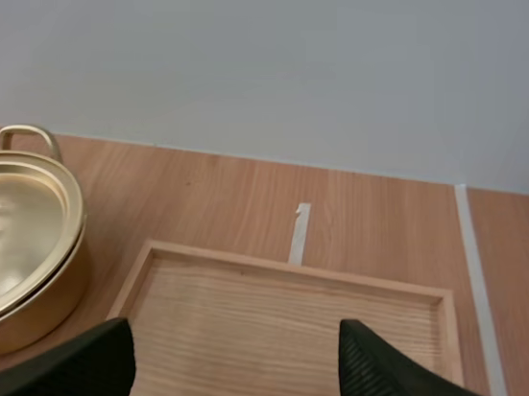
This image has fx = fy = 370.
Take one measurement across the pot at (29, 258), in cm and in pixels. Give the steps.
True size ≈ 17.8 cm
Edges: (29, 126), (29, 343)
Apparent size = 343 − 126 = 217 px
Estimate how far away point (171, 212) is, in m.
0.375
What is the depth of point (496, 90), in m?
0.318
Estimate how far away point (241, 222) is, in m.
0.368
